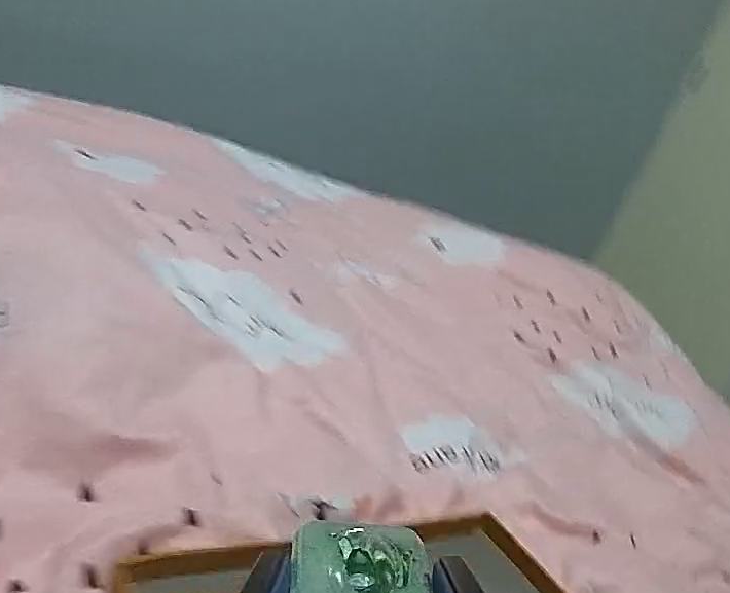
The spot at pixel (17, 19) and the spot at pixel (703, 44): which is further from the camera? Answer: The spot at pixel (703, 44)
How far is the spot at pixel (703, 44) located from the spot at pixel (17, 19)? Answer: 7.7 feet
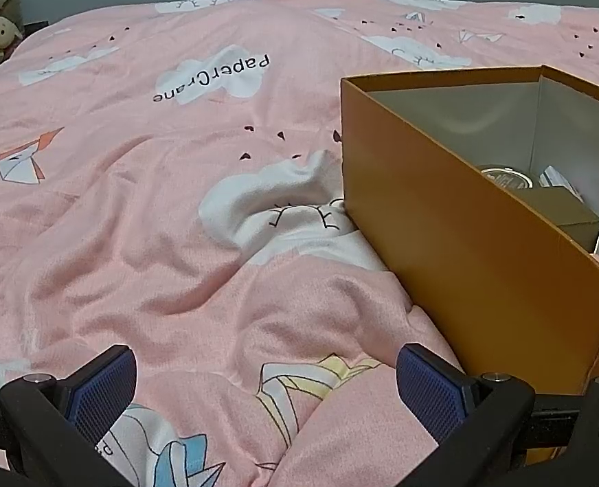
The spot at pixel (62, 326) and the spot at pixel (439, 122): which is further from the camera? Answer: The spot at pixel (439, 122)
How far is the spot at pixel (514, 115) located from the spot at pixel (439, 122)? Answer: 0.3 feet
